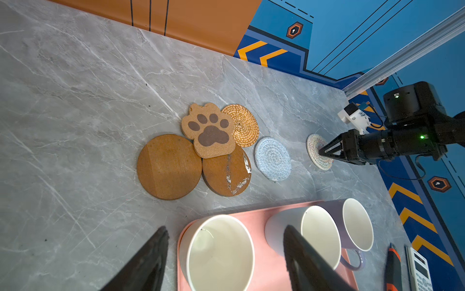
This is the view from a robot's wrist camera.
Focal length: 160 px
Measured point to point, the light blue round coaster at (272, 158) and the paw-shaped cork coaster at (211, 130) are 16.5 centimeters apart.
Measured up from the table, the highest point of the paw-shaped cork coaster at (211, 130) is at 1.7 centimeters.
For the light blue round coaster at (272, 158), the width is 10.9 centimeters.
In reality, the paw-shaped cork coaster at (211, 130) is 11.3 centimeters wide.
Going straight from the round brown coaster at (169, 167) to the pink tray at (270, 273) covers 26.0 centimeters.
